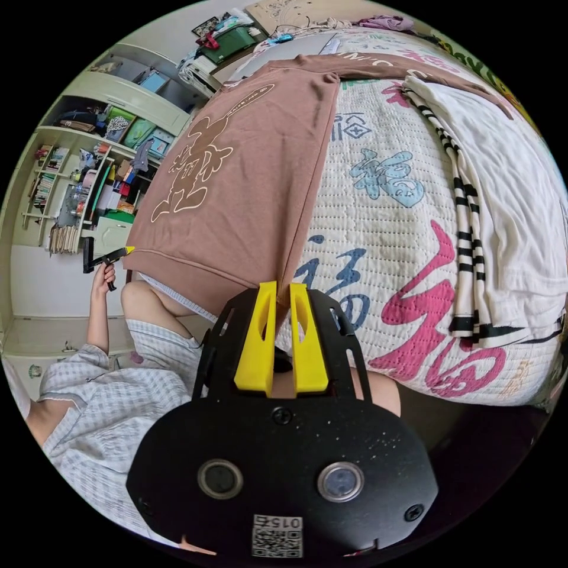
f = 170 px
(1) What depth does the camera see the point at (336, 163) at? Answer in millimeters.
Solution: Roughly 217 millimeters.
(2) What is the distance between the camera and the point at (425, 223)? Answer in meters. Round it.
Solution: Roughly 0.15 meters.
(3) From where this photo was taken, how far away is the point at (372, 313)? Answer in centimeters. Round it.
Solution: Roughly 19 centimeters.
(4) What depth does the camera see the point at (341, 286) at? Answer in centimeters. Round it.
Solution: Roughly 21 centimeters.
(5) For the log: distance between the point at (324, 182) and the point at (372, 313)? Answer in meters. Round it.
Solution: Roughly 0.20 meters.
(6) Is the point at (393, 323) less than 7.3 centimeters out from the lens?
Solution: No.
